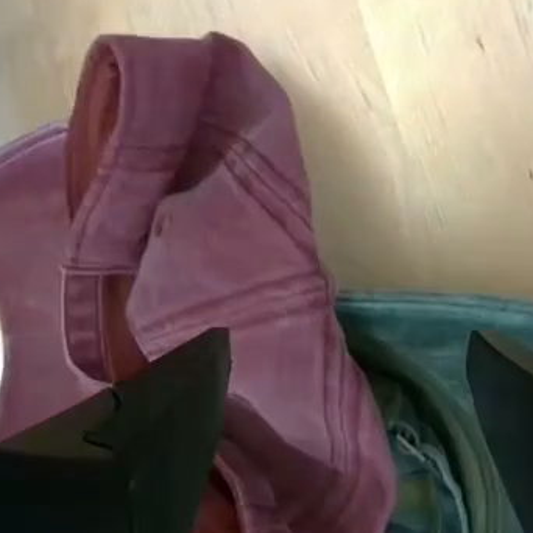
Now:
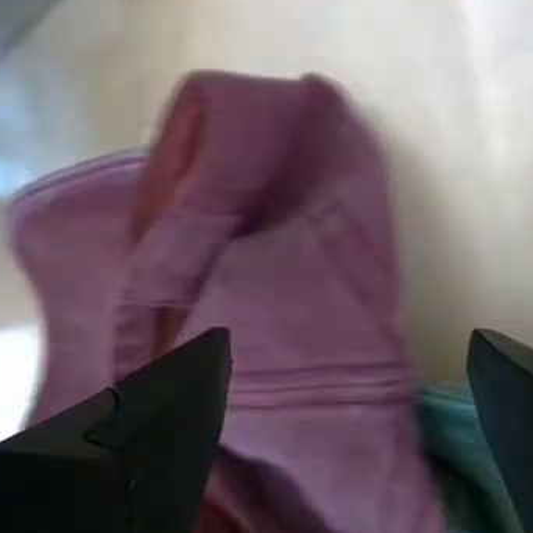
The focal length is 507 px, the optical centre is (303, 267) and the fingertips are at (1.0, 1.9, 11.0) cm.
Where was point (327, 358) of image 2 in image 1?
[255, 279]
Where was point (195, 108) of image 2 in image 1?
[107, 72]
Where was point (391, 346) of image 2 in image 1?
[308, 258]
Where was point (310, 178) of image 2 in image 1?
[227, 129]
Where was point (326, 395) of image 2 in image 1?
[258, 312]
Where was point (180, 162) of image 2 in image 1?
[101, 127]
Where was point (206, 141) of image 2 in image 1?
[122, 101]
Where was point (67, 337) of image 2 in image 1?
[25, 322]
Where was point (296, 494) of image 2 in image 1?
[252, 417]
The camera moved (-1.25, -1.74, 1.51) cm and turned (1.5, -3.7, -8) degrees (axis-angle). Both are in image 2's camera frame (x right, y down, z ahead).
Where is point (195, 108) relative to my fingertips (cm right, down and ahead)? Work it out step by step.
Same point in image 1: (107, 72)
Lens distortion: small
With the camera's turn undone = (107, 72) rotated by (-1.5, 3.7, 8) degrees = (172, 69)
Shift in y = 69 - 108 = -39 px
Pixels from centre = 69 - 267 = -198 px
Depth = (focal length * move down - pixels from centre * move ahead) / shift = (507 * (-1.74) - (-198) * 1.51) / (-39) = (-882.18 - (-298.98)) / (-39) = -583.2 / (-39) = 15.0 cm
Right of the camera = (x - centre x) * depth / focal length = (195 - 303) * 15.0 / 507 = -3.2 cm
Down from the camera = (y - centre y) * depth / focal length = (108 - 267) * 15.0 / 507 = -4.7 cm
From the fingertips = (right, down, depth) - fingertips = (-3.2, -4.7, 15.0) - (1.0, 1.9, 11.0) = (-4.2, -6.6, 4.0) cm
Would the fingertips close on that exact spot? no
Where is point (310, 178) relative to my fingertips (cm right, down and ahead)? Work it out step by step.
Same point in image 1: (227, 129)
Lens distortion: small
With the camera's turn undone = (227, 129) rotated by (-1.5, 3.7, 8) degrees = (279, 137)
Shift in y = 137 - 178 = -41 px
Pixels from centre = 137 - 267 = -130 px
Depth = (focal length * move down - pixels from centre * move ahead) / shift = (507 * (-1.74) - (-130) * 1.51) / (-41) = (-882.18 - (-196.3)) / (-41) = -685.88 / (-41) = 16.7 cm
Right of the camera = (x - centre x) * depth / focal length = (310 - 303) * 16.7 / 507 = 0.2 cm
Down from the camera = (y - centre y) * depth / focal length = (178 - 267) * 16.7 / 507 = -2.9 cm
From the fingertips = (right, down, depth) - fingertips = (0.2, -2.9, 16.7) - (1.0, 1.9, 11.0) = (-0.8, -4.8, 5.7) cm
Would the fingertips close on that exact spot? no
